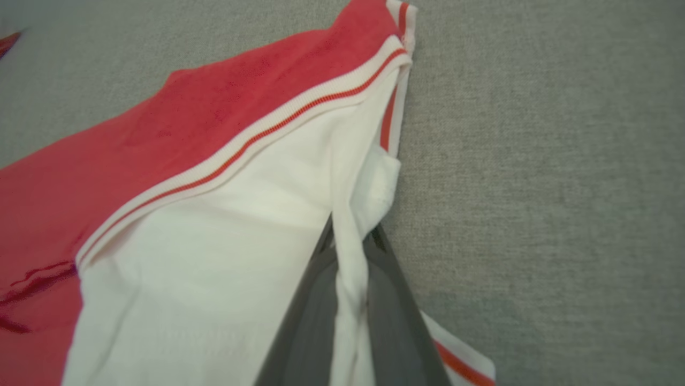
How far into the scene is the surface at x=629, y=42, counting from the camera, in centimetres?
10.7 centimetres

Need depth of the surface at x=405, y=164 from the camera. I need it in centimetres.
10.8 centimetres

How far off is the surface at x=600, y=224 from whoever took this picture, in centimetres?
8.7 centimetres

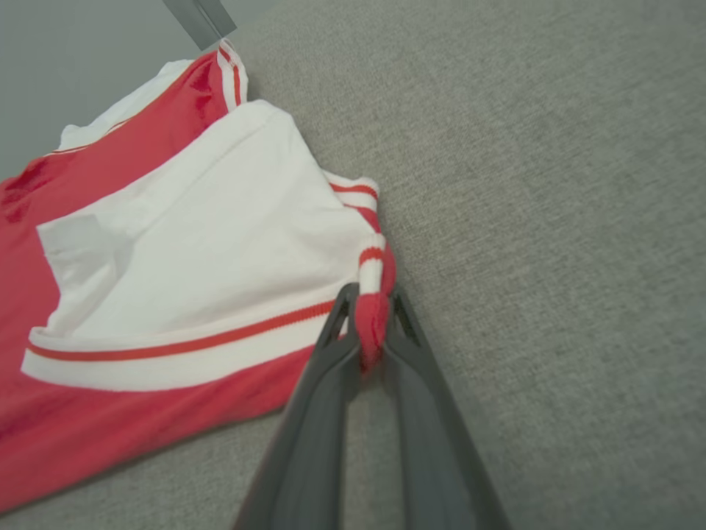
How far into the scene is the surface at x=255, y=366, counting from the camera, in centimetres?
11.5 centimetres

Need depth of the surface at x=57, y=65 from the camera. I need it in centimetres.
53.1 centimetres

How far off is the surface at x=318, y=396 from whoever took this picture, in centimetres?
6.8 centimetres

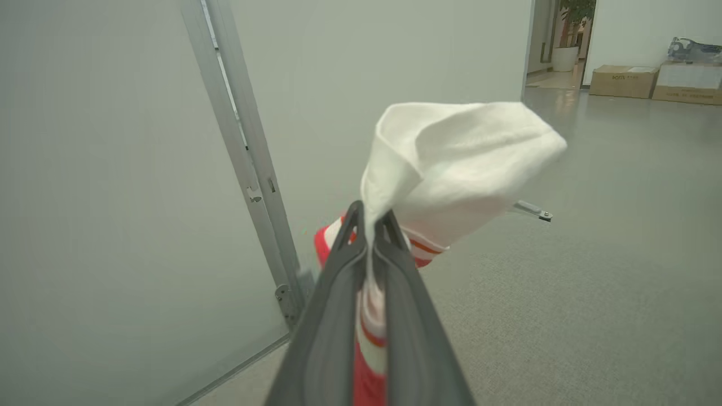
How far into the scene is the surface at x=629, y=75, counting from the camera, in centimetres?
255.7 centimetres

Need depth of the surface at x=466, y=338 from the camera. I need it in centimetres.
35.2 centimetres

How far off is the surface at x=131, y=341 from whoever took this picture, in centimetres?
45.1 centimetres

